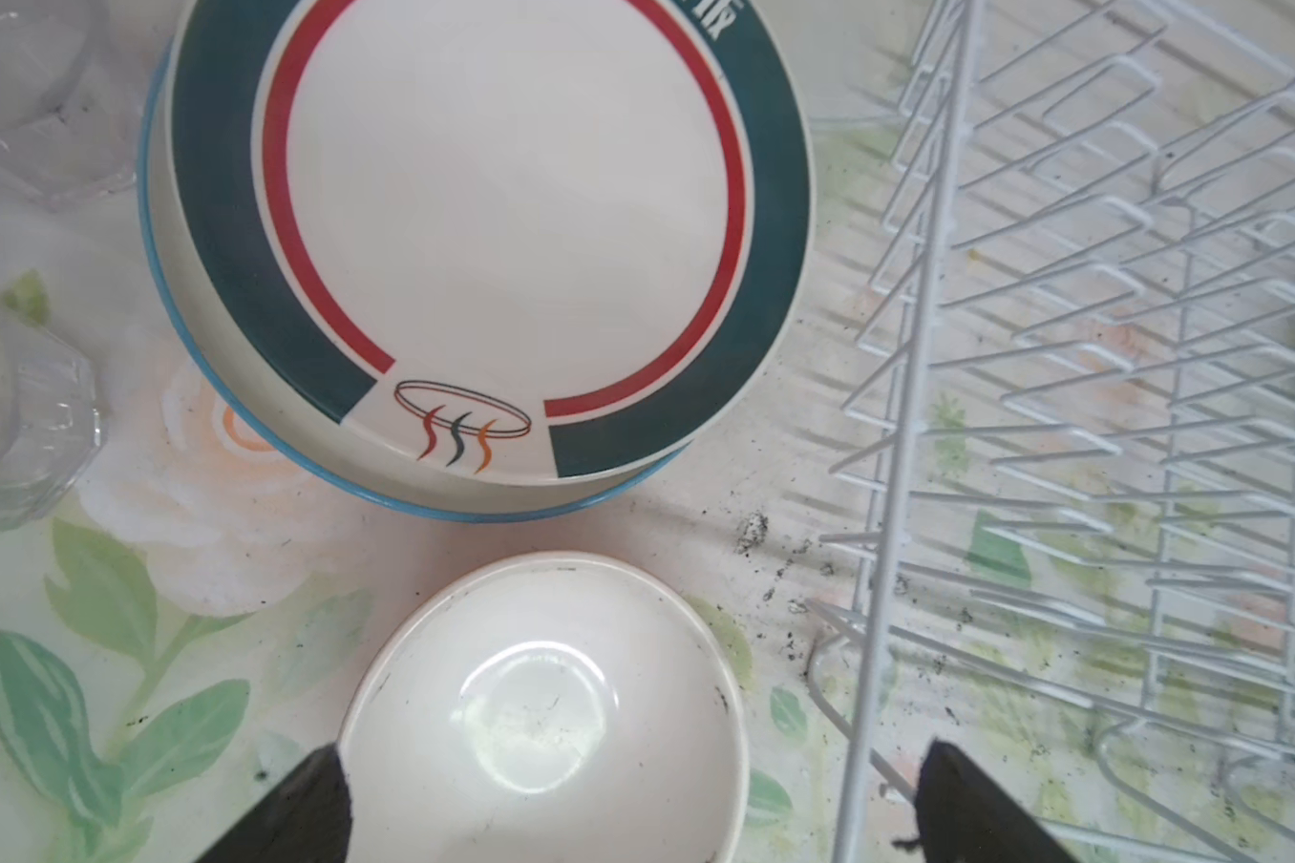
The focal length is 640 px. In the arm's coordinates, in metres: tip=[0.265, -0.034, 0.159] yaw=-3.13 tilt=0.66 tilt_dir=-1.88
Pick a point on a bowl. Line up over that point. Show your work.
Bowl: pixel (541, 734)
Where the gripper would land: (533, 638)
Error right in the picture ≈ 0.004 m
Error up in the picture ≈ -0.032 m
Picture right, in the arm's axes = (cos(yaw), sin(yaw)) = (cos(-3.13), sin(-3.13)) = (-1.000, -0.012)
Picture up, in the arm's axes = (-sin(yaw), cos(yaw)) = (0.012, -1.000)
Move = error right * picture right + error up * picture up = 0.004 * (-1.000, -0.012) + (-0.032) * (0.012, -1.000) = (-0.004, 0.032) m
Target = tip + move = (0.265, -0.034) + (-0.004, 0.032) = (0.261, -0.002) m
Distance to move = sqrt((-0.004)^2 + 0.032^2) = 0.032 m
Lined up before moving (within 0.02 m)? 0.032 >= 0.02, so no
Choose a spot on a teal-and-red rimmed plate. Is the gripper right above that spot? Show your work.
Teal-and-red rimmed plate: pixel (491, 129)
Where the gripper would land: (533, 638)
Error right in the picture ≈ -0.021 m
Error up in the picture ≈ 0.166 m
Picture right, in the arm's axes = (cos(yaw), sin(yaw)) = (cos(-3.13), sin(-3.13)) = (-1.000, -0.012)
Picture up, in the arm's axes = (-sin(yaw), cos(yaw)) = (0.012, -1.000)
Move = error right * picture right + error up * picture up = -0.021 * (-1.000, -0.012) + 0.166 * (0.012, -1.000) = (0.023, -0.166) m
Target = tip + move = (0.265, -0.034) + (0.023, -0.166) = (0.288, -0.200) m
Distance to move = sqrt(0.023^2 + (-0.166)^2) = 0.168 m
Lined up (within 0.02 m)? 0.168 >= 0.02, so no
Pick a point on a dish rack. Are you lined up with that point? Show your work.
Dish rack: pixel (1159, 599)
Where the gripper would land: (533, 638)
Error right in the picture ≈ 0.272 m
Error up in the picture ≈ 0.006 m
Picture right, in the arm's axes = (cos(yaw), sin(yaw)) = (cos(-3.13), sin(-3.13)) = (-1.000, -0.012)
Picture up, in the arm's axes = (-sin(yaw), cos(yaw)) = (0.012, -1.000)
Move = error right * picture right + error up * picture up = 0.272 * (-1.000, -0.012) + 0.006 * (0.012, -1.000) = (-0.272, -0.009) m
Target = tip + move = (0.265, -0.034) + (-0.272, -0.009) = (-0.007, -0.043) m
Distance to move = sqrt((-0.272)^2 + (-0.009)^2) = 0.272 m
Lined up (within 0.02 m)? 0.272 >= 0.02, so no
